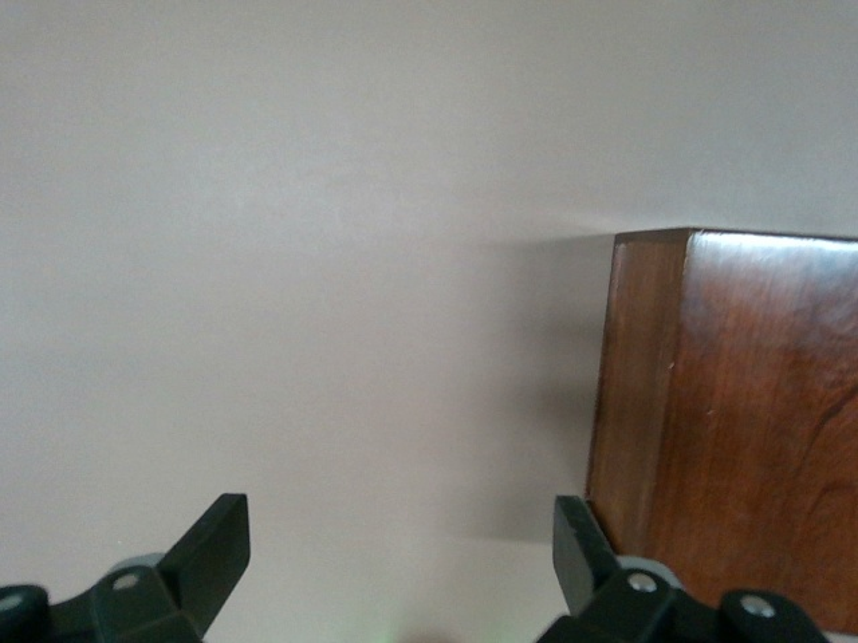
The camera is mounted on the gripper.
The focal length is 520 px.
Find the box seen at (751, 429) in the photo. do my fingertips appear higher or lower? Lower
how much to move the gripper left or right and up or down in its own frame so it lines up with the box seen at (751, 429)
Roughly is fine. 0.28 metres to the right, then 0.05 metres down
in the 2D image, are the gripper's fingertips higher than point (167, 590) Yes
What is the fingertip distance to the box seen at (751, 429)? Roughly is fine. About 0.39 metres
